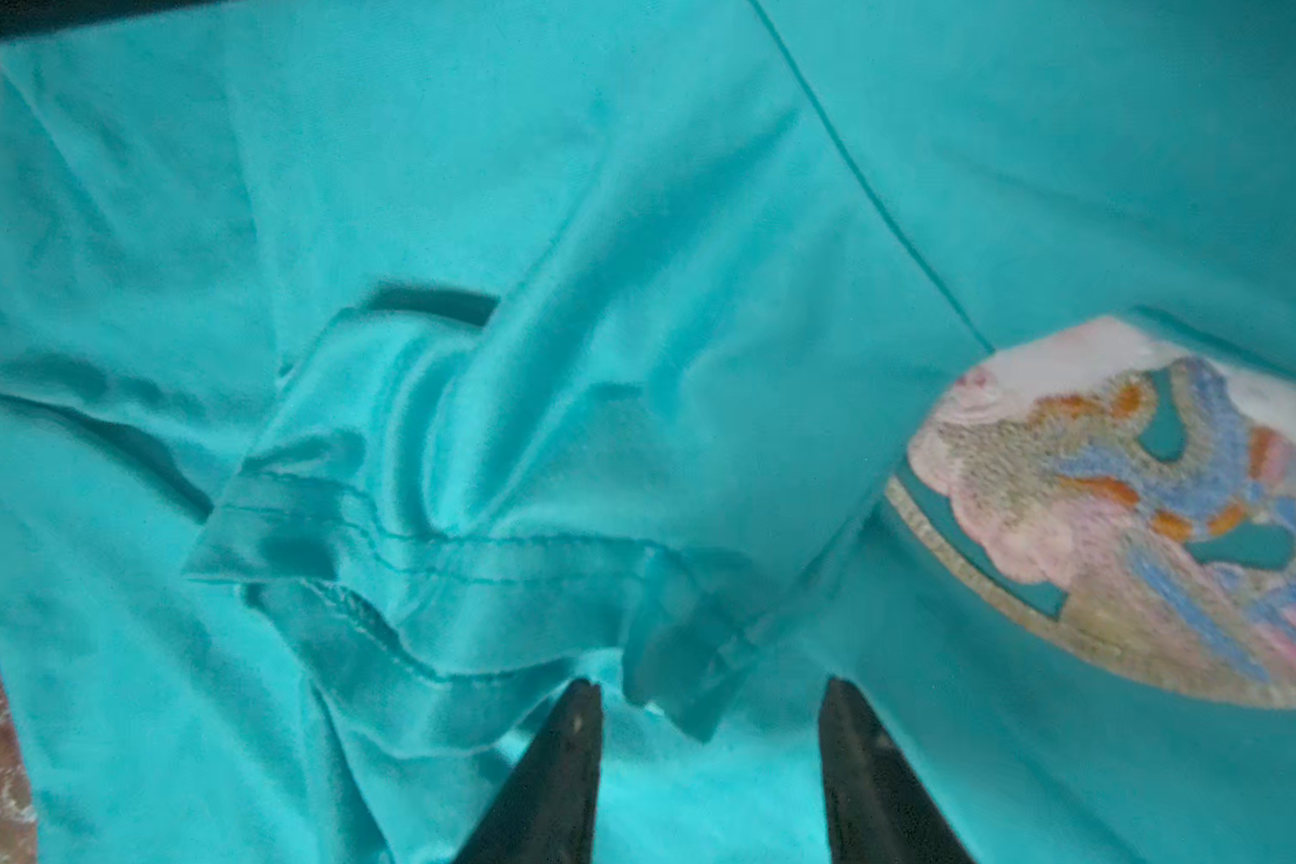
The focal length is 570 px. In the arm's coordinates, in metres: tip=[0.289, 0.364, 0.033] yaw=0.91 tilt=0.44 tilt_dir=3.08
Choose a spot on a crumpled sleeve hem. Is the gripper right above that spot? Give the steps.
Crumpled sleeve hem: at (475, 562)
Going straight down, the gripper lands at: (718, 657)
Offset right in the picture ~ -0.044 m
Offset up in the picture ~ 0.018 m
Picture right, in the arm's axes = (cos(yaw), sin(yaw)) = (cos(0.91), sin(0.91)) = (0.614, 0.790)
Picture up, in the arm's axes = (-sin(yaw), cos(yaw)) = (-0.790, 0.614)
Move = offset right * picture right + offset up * picture up = -0.044 * (0.614, 0.790) + 0.018 * (-0.790, 0.614) = (-0.041, -0.024) m
Goal = tip + move = (0.289, 0.364) + (-0.041, -0.024) = (0.248, 0.340) m
Distance to move = sqrt((-0.041)**2 + (-0.024)**2) = 0.048 m
Lined up (within 0.02 m)? 0.048 >= 0.02, so no
